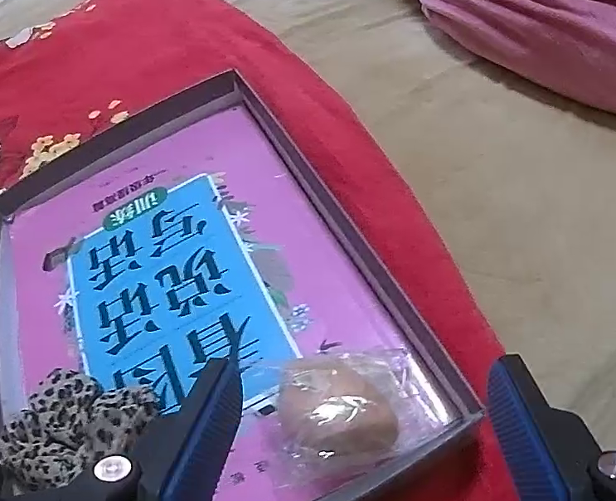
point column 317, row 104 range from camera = 13.8 inches
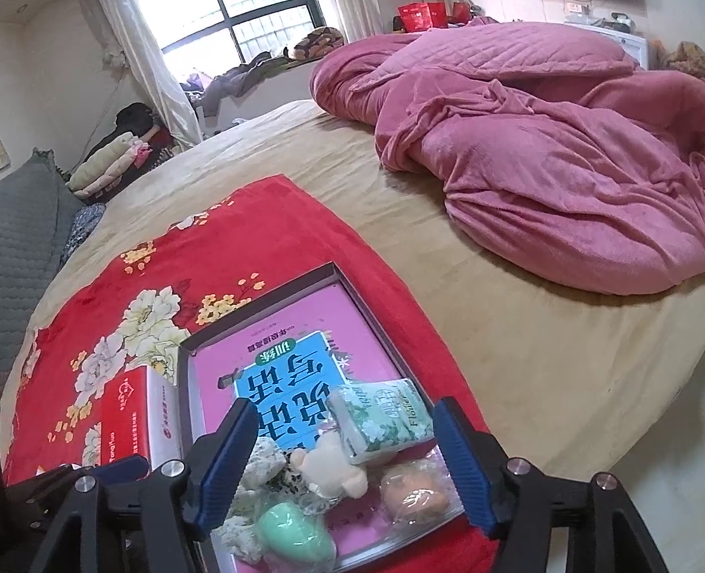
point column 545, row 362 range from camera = 10.3 inches
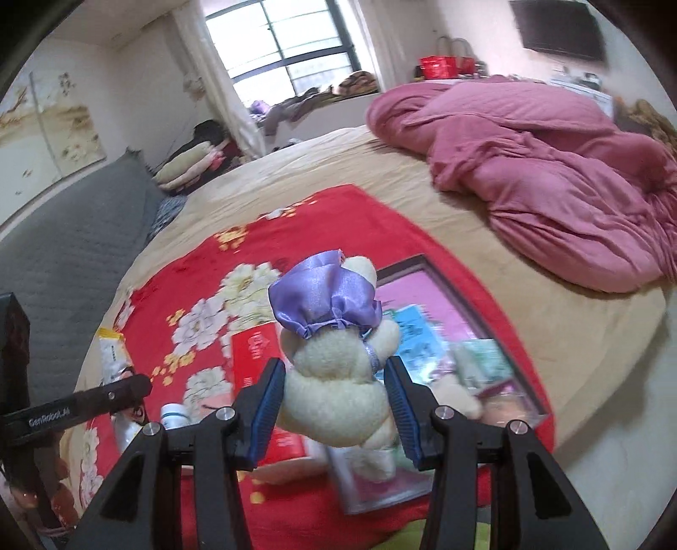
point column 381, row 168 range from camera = 31.5 inches
